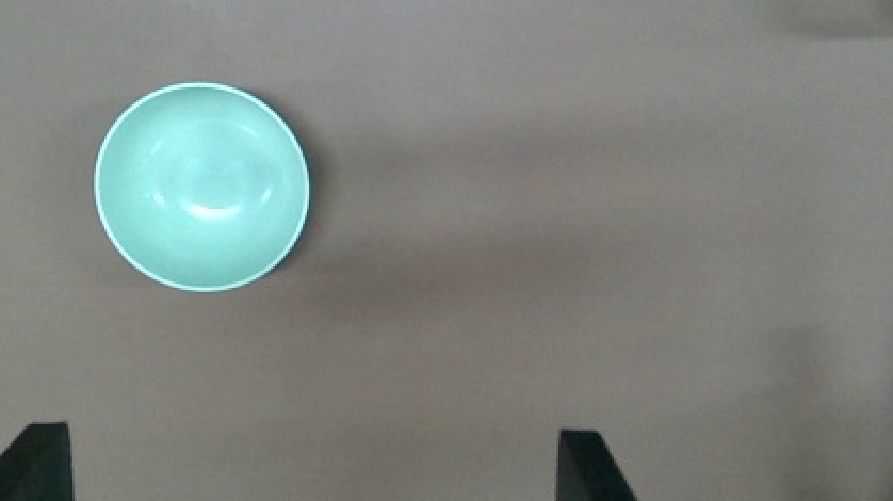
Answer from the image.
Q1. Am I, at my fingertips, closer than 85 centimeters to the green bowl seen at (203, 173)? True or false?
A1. true

